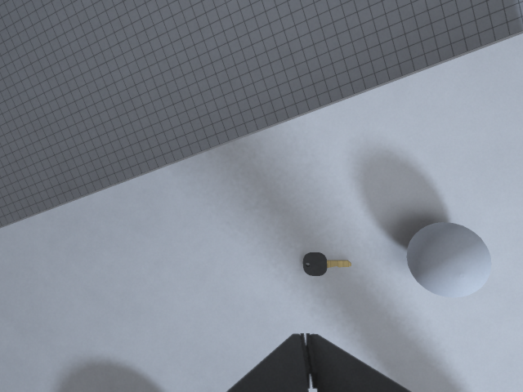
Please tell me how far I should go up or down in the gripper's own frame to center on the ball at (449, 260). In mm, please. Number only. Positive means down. -10
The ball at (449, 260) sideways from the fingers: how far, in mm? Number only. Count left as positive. -106
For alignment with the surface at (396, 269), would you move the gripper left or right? right
